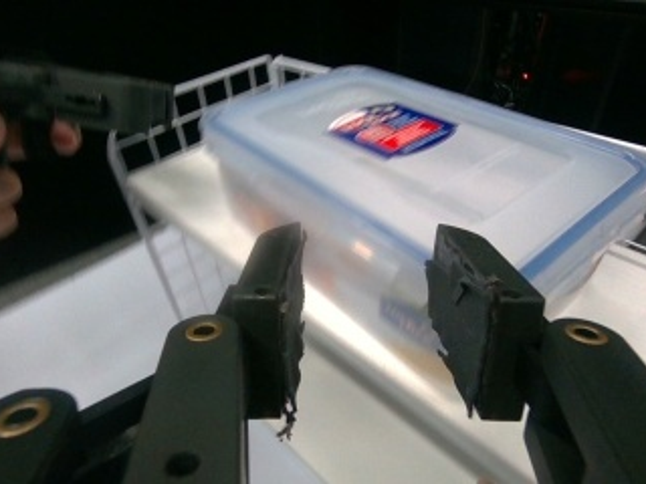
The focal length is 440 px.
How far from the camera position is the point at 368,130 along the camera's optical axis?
24.5cm

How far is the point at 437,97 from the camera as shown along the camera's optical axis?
278 mm

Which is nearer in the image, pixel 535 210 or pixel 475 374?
pixel 475 374

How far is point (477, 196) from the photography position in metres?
0.20

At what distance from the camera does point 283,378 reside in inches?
2.99

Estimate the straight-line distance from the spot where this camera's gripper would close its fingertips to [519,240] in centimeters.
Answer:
9.3

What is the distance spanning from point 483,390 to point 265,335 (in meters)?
0.04

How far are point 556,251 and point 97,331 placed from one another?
47.2 centimetres

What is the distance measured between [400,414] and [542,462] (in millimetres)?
319

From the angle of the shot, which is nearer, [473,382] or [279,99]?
[473,382]

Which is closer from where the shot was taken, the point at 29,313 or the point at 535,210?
the point at 535,210

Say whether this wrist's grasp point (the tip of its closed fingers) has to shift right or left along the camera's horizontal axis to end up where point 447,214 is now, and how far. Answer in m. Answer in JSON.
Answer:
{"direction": "right", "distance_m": 0.043}

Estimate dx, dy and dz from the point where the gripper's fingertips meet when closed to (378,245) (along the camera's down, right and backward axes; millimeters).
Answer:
(-5, 13, -61)

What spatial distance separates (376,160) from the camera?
219 mm

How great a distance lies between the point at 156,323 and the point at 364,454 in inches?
10.71

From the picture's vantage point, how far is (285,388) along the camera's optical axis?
0.251 feet

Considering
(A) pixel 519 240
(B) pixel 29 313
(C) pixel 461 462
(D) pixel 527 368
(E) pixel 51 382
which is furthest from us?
(B) pixel 29 313

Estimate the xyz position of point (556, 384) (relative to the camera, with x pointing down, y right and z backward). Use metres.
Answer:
(0.021, 0.034, -0.063)

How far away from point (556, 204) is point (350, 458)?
0.824 feet

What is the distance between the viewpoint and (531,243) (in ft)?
0.57

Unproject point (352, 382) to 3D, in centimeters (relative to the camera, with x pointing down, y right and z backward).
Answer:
(12.6, 2.6, -39.4)

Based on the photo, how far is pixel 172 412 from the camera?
53 millimetres

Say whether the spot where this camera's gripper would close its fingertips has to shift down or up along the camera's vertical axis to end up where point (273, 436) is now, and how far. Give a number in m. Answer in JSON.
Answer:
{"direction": "down", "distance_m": 0.160}

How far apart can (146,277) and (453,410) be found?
46.8 centimetres

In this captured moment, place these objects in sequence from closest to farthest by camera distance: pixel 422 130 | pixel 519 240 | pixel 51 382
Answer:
1. pixel 519 240
2. pixel 422 130
3. pixel 51 382

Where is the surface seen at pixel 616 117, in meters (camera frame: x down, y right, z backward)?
(-0.439, 1.038, -1.534)

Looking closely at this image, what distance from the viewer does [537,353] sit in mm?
72
